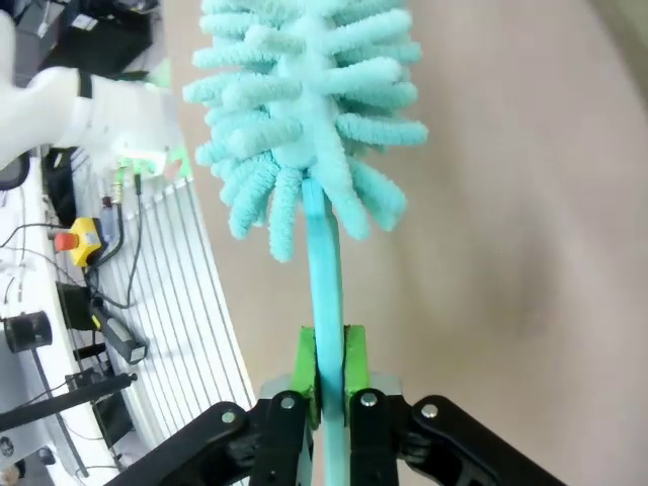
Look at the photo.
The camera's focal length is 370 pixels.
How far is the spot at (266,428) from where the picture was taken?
88 mm
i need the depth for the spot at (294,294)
327 mm
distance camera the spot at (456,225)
266 mm
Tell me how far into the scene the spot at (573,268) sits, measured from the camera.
230 mm
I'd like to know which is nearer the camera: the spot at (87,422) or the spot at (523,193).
The spot at (523,193)
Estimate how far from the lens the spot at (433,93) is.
265 mm
